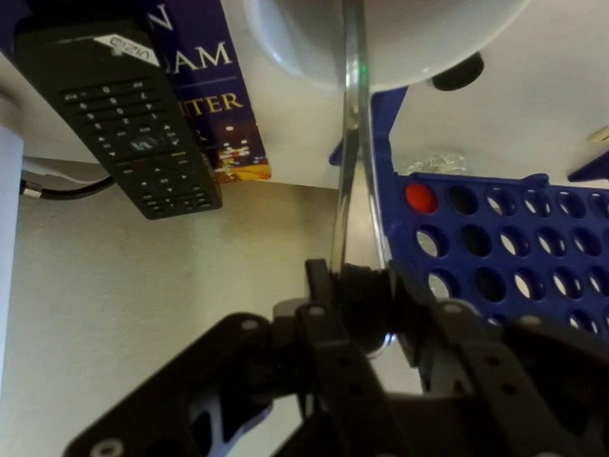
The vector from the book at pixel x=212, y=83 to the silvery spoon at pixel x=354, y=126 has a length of 5 in.
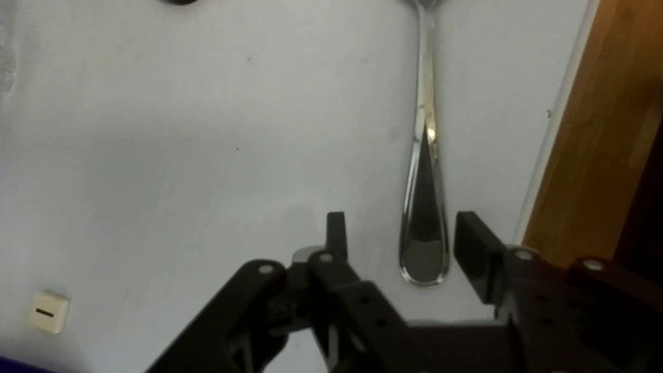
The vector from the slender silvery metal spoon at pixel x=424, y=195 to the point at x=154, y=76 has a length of 6 in.
